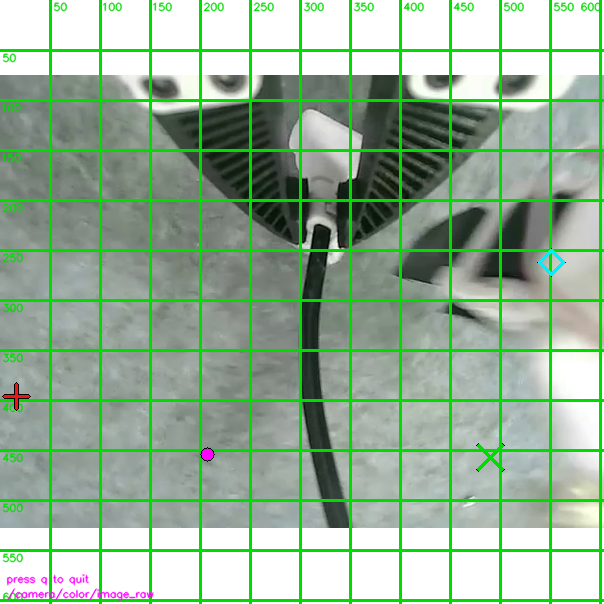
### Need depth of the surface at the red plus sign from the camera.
8.2 in

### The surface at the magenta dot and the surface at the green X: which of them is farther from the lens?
the surface at the green X

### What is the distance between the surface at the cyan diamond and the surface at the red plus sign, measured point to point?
9.2 in

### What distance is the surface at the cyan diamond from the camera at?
4.9 in

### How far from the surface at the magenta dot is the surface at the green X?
7.1 in

